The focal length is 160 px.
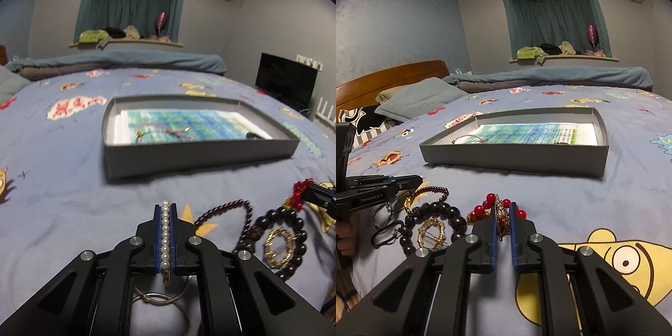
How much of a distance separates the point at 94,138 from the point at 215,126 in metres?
0.20

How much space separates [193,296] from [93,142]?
211 millimetres

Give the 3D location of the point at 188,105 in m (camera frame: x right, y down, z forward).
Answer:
(0.044, -0.130, 0.314)

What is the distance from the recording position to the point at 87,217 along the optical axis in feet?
0.37

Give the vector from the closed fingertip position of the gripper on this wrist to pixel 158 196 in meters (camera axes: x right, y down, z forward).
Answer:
(-0.007, -0.012, 0.010)

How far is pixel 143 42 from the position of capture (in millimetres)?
1718

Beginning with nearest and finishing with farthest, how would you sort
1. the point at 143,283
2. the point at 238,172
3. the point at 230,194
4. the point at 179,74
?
the point at 143,283 < the point at 230,194 < the point at 238,172 < the point at 179,74

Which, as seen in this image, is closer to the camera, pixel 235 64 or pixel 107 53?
pixel 107 53

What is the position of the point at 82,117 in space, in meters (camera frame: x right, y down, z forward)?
(-0.164, -0.098, 0.263)

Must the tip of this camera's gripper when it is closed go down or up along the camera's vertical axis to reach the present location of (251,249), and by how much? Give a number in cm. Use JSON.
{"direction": "down", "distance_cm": 2.8}

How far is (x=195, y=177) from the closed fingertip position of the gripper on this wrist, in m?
0.05

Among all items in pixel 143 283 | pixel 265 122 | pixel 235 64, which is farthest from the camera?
pixel 235 64

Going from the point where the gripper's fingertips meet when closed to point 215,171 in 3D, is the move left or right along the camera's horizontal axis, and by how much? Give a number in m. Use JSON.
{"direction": "right", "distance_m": 0.054}

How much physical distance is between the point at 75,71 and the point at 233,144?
1130mm

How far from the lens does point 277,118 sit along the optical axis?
1.303 feet

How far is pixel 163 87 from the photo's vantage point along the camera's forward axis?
1.617ft

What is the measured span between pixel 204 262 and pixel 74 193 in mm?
128

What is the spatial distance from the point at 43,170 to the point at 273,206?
10.56 inches

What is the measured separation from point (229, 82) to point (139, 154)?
3.353 feet

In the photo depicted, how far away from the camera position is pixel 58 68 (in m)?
0.73

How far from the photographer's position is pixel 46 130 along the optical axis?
0.715 ft

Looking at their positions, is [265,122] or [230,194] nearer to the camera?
[230,194]

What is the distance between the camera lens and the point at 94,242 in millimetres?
99

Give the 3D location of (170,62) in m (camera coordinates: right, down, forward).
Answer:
(0.016, -0.788, 0.998)

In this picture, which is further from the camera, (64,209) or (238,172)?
(238,172)

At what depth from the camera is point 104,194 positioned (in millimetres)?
135

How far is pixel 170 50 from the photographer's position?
1890mm
